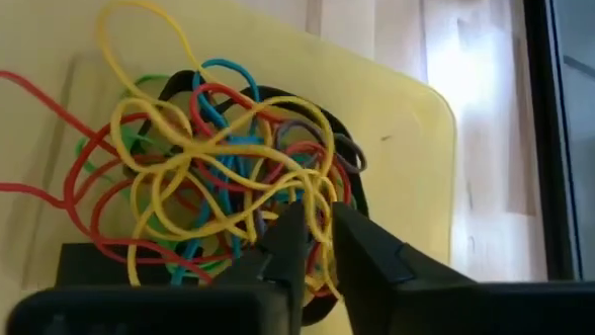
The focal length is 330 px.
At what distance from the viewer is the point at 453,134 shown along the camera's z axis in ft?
0.84

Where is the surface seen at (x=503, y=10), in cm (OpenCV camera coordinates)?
(19.8, -15.0, 31.3)

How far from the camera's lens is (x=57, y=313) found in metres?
0.03

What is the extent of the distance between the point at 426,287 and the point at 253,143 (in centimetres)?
9.4

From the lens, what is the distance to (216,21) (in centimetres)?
18.6

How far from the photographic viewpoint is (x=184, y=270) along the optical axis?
127 mm

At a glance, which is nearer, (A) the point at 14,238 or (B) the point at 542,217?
(A) the point at 14,238

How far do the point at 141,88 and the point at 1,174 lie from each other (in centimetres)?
6.8

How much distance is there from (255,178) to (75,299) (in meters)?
0.10

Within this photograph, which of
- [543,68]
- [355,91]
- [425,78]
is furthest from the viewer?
[543,68]

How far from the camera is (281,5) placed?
0.21 meters

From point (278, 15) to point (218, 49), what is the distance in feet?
0.16

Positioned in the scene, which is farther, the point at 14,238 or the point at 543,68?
the point at 543,68

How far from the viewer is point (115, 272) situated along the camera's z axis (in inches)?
5.00

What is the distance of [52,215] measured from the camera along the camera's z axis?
0.14 metres

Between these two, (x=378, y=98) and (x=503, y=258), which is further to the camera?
(x=503, y=258)

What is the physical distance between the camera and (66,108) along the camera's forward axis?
0.485ft

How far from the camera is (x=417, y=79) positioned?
24.8 centimetres

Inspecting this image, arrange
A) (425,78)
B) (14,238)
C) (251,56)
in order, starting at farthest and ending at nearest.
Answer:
(425,78)
(251,56)
(14,238)

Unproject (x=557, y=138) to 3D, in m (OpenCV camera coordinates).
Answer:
(0.230, -0.026, 0.290)

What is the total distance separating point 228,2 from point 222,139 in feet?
0.35

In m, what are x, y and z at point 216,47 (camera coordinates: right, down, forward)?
(-0.046, -0.068, 0.183)

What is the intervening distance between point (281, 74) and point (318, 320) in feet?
0.45
